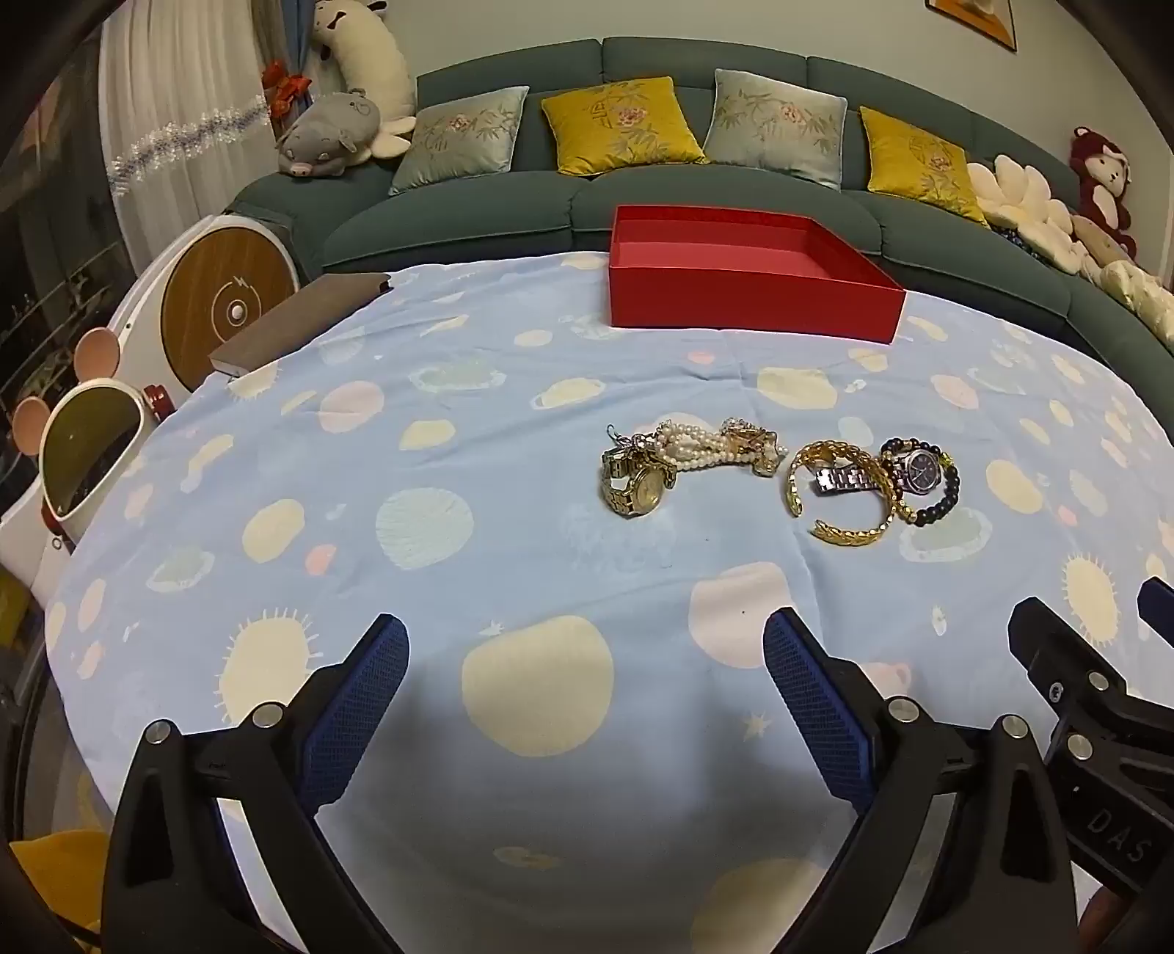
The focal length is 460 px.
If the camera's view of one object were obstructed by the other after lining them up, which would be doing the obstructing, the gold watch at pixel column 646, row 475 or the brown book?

the gold watch

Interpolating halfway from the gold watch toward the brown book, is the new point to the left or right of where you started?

left

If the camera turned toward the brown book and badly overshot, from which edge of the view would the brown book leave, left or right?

right

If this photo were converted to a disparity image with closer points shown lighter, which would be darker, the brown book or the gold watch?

the brown book

